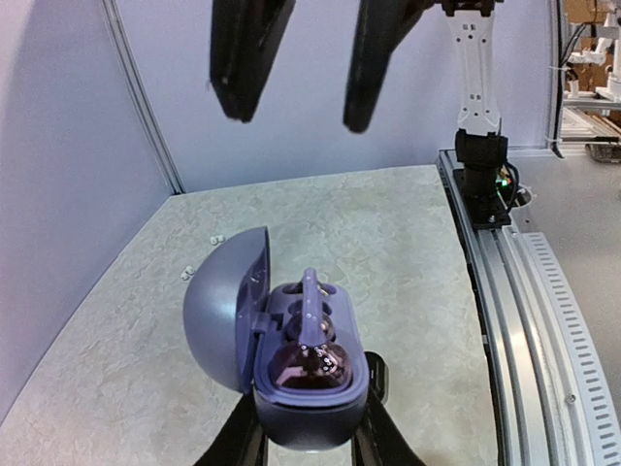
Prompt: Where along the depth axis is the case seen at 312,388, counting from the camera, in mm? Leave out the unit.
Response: 65

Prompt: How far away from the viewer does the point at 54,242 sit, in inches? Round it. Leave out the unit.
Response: 21

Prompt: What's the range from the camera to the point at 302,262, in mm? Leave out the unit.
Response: 519

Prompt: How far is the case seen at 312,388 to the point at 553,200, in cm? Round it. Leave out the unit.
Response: 62

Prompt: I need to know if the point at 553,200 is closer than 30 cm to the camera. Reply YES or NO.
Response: NO

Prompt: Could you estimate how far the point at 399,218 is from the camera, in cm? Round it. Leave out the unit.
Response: 56

